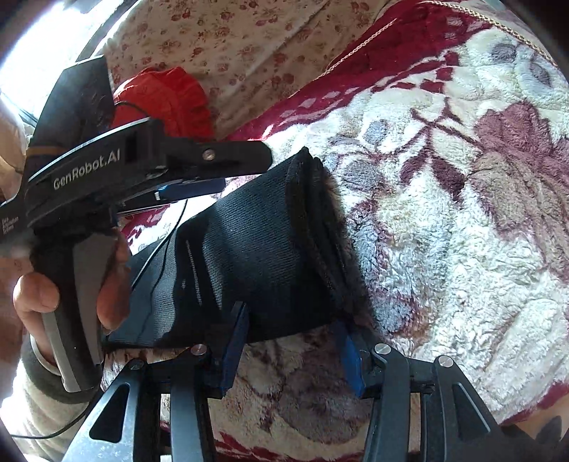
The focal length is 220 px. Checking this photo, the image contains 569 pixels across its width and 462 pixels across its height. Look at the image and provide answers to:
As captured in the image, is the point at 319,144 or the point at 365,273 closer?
the point at 365,273

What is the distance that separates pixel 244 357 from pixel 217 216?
0.337ft

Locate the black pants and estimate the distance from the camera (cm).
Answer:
[256,248], 12.9 cm

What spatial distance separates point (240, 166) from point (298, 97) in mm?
231

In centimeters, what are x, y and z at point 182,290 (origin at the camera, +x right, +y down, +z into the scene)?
(-8.1, 3.1, 15.8)

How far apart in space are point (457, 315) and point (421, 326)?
20mm

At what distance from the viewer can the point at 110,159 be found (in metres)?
0.055

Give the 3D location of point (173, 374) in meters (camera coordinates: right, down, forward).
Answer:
(-0.039, 0.043, 0.061)

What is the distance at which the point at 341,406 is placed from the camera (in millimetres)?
99

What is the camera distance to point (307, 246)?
10.8cm

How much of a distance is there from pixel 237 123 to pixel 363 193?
1.267ft

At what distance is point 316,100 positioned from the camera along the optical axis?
213 mm

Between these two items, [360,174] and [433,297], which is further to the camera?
[360,174]

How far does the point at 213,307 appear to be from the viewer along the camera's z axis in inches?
5.53

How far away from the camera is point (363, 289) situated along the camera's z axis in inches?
4.24

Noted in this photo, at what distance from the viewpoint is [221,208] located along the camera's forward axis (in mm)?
153

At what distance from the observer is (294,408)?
111 mm

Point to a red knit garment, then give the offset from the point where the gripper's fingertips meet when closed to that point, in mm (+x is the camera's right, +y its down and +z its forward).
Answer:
(166,99), offset (-228, -326, 167)

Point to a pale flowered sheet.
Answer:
(248, 42)

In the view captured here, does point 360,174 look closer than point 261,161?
No
